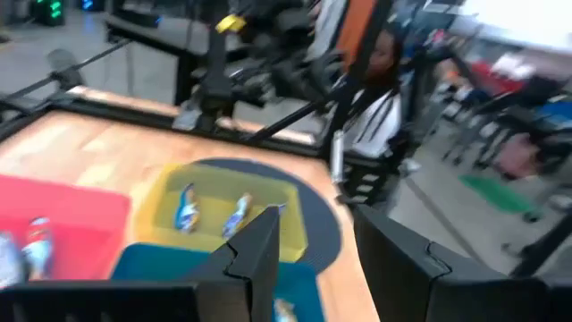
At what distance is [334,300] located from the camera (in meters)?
0.45

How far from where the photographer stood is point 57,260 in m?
0.38

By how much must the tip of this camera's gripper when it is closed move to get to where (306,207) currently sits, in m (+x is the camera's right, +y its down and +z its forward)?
(0.029, 0.077, 0.539)

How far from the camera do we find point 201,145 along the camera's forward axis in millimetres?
752

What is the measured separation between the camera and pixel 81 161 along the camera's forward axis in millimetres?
565

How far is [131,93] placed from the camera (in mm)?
2746

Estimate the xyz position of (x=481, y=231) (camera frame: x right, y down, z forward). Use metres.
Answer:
(1.678, 0.585, 2.494)

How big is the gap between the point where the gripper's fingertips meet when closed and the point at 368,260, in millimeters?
27

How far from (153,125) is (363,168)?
2.059 ft

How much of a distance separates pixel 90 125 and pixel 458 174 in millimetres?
3833

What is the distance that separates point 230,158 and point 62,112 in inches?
16.51

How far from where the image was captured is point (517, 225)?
2.79 m

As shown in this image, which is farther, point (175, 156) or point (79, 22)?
point (79, 22)

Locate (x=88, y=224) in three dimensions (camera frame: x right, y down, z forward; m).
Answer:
(-0.304, 0.093, 0.437)

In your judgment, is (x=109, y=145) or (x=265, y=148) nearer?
(x=109, y=145)

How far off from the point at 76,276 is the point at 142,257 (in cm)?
9.4

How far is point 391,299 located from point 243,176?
0.50 meters

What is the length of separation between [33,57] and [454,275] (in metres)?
4.18

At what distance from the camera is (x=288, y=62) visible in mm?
441

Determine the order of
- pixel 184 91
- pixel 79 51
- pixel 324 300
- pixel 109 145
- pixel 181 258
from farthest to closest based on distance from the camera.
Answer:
pixel 79 51 > pixel 184 91 > pixel 109 145 > pixel 324 300 > pixel 181 258

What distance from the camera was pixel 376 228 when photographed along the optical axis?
3.29 inches

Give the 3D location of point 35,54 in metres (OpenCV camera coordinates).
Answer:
(-2.742, -1.189, 3.103)

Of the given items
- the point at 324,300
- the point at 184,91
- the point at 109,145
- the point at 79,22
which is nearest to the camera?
the point at 324,300

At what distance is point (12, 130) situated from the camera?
0.57 meters

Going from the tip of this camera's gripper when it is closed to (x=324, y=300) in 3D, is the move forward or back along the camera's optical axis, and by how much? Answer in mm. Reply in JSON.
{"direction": "forward", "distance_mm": 339}

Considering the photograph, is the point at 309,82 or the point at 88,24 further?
the point at 88,24

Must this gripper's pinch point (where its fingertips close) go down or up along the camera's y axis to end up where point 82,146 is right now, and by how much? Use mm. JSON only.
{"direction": "up", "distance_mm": 57}
